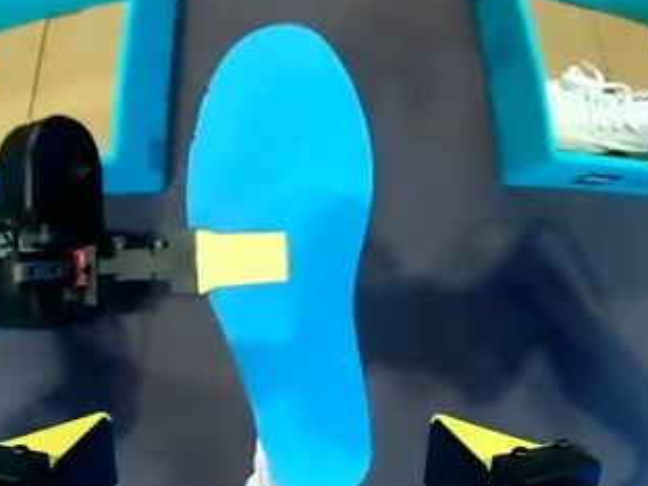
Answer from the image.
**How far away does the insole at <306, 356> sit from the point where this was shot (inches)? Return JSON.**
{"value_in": 8.0}

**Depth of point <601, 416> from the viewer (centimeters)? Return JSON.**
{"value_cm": 49.4}

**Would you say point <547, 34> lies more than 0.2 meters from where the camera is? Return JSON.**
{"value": true}

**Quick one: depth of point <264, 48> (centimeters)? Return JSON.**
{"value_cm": 20.6}

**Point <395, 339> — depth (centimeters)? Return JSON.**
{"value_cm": 49.5}

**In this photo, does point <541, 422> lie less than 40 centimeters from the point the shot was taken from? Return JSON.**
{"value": false}

